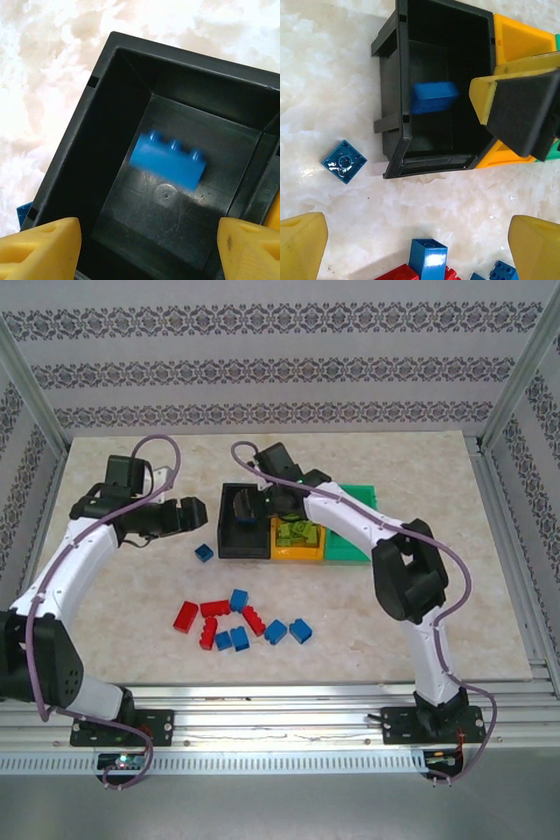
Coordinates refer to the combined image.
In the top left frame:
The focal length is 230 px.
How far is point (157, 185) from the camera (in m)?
0.196
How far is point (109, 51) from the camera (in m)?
0.142
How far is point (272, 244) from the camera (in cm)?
7.0
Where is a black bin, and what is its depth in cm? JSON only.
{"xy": [113, 53], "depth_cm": 14.1}
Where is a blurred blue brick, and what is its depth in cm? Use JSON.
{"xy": [168, 159], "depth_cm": 17.2}
